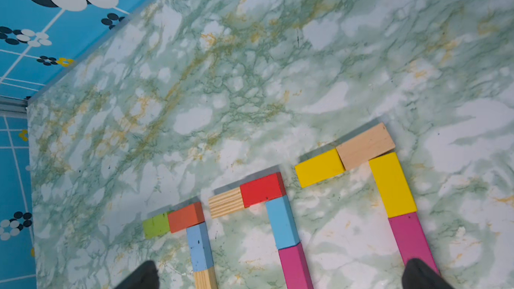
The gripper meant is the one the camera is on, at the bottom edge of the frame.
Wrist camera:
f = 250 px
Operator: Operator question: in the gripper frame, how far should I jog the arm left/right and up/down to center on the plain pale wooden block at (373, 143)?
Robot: Move 10.9 centimeters to the right and 4.8 centimeters down.
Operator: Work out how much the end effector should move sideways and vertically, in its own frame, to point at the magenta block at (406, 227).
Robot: The in-plane displacement from the gripper axis to the magenta block at (406, 227) amounts to 13.5 centimeters to the right and 11.0 centimeters down.
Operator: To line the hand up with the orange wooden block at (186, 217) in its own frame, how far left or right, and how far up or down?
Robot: The sideways and vertical offset from the gripper's axis to the orange wooden block at (186, 217) is 13.5 centimeters to the left and 19.3 centimeters down.
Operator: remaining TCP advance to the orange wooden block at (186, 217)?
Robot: 22.4 centimeters more.
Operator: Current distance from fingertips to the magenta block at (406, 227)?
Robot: It's 21.7 centimeters.
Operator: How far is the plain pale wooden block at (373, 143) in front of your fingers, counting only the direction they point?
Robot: 18.3 centimeters along the approach axis.
